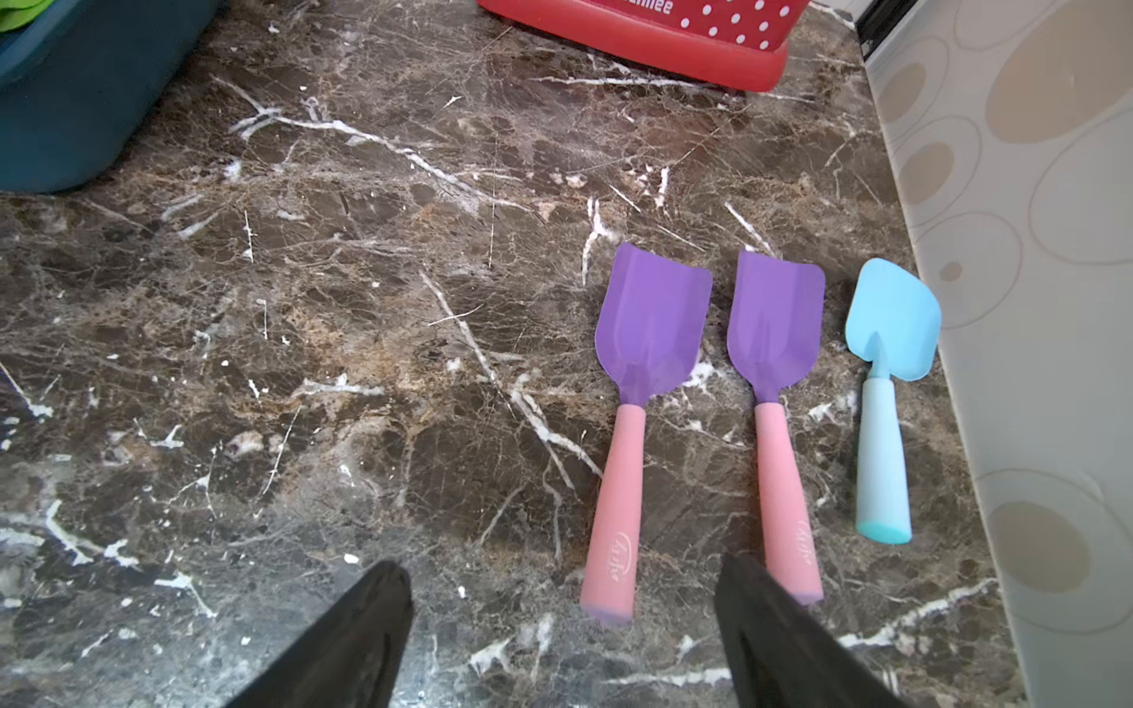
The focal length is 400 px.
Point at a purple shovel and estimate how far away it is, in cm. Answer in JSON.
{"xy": [655, 308], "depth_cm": 25.6}
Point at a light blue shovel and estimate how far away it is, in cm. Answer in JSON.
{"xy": [894, 311], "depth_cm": 29.6}
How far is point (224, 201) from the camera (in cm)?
24.3
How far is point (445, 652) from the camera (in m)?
0.19
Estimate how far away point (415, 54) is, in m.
0.31
